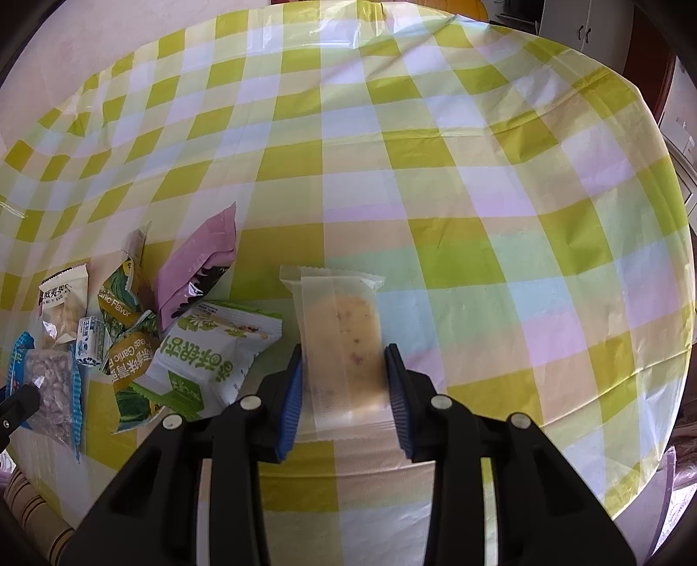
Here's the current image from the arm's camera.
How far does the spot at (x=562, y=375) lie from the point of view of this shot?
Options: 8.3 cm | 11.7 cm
11.7 cm
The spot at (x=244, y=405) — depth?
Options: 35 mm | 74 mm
74 mm
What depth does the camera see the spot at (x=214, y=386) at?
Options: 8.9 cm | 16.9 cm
8.9 cm
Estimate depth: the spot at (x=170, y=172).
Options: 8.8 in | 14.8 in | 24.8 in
8.8 in
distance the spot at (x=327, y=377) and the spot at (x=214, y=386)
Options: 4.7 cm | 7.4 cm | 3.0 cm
4.7 cm
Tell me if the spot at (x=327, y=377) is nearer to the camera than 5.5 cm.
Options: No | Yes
No
